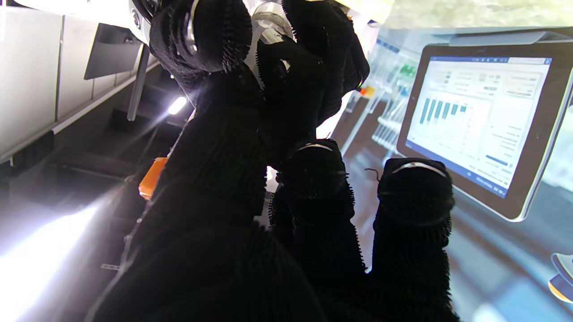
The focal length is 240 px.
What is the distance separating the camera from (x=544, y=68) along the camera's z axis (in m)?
0.52

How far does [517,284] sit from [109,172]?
13.253ft

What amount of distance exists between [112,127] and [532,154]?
5.10 meters

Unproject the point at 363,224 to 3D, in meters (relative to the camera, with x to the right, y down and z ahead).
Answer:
(0.275, 0.221, 0.846)

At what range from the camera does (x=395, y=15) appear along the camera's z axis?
67.5cm

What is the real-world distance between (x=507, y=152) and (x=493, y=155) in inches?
1.13

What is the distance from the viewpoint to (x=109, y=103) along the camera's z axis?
4.04m

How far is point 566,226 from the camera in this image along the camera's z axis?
41.5 cm

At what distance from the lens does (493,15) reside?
18.26 inches

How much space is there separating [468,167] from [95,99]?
4.79m

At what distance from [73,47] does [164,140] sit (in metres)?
1.77

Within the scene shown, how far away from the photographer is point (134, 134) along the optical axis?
4.25 metres

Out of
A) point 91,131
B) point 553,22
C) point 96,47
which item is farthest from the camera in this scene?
point 91,131

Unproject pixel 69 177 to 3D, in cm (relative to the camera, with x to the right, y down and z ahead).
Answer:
(-277.9, 22.7, 313.3)

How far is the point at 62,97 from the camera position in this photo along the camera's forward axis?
10.261 feet

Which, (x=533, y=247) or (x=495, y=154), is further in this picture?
(x=495, y=154)

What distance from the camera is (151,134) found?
4.34 m

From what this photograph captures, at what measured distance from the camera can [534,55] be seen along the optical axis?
21.31 inches

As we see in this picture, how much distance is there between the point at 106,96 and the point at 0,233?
2.38m

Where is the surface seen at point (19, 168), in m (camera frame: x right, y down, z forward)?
(-2.977, 0.098, 2.698)

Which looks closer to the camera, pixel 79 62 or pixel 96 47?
pixel 96 47

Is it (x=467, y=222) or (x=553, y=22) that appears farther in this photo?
(x=467, y=222)

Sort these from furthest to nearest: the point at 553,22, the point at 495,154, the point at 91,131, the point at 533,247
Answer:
the point at 91,131 > the point at 495,154 > the point at 533,247 > the point at 553,22
